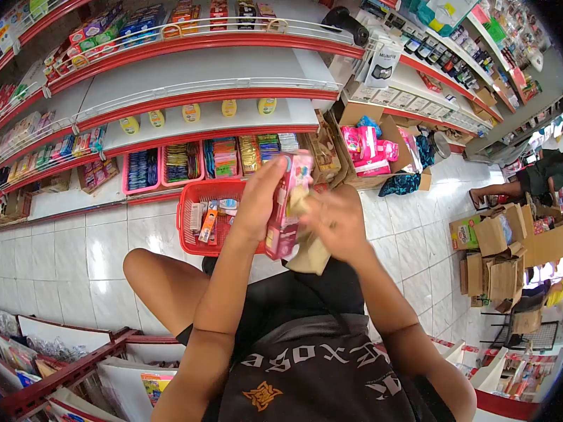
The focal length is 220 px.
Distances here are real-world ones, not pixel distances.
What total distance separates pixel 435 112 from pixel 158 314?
173.1 centimetres

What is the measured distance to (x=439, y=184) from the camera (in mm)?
1545

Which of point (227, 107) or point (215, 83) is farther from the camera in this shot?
point (227, 107)

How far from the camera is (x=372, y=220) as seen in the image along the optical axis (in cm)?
122.9

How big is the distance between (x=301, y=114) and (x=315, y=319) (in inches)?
29.30

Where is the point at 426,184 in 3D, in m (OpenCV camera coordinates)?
(0.971, -0.178, 1.191)

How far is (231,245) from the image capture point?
0.30 metres

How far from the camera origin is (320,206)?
0.28 metres

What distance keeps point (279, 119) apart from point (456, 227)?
180.0 cm

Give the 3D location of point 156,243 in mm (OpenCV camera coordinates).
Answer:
(-592, 157, 896)

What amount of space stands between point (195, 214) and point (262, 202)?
707 millimetres

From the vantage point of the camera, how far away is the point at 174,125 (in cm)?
68.8

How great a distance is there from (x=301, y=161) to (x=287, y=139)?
0.83 metres

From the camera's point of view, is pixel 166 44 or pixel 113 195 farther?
pixel 113 195

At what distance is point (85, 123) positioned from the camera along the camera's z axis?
477 mm

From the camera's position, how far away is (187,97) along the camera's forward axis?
55.7cm

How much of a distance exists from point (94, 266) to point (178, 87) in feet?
3.20

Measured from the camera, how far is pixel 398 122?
127.8 cm

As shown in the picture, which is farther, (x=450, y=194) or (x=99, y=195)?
(x=450, y=194)

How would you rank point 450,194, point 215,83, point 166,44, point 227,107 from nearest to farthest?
1. point 166,44
2. point 215,83
3. point 227,107
4. point 450,194

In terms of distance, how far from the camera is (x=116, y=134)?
0.62 metres

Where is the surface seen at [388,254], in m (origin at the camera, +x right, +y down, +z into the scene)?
(0.667, 0.268, 1.202)

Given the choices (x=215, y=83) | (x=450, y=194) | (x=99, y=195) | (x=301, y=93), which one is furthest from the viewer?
(x=450, y=194)
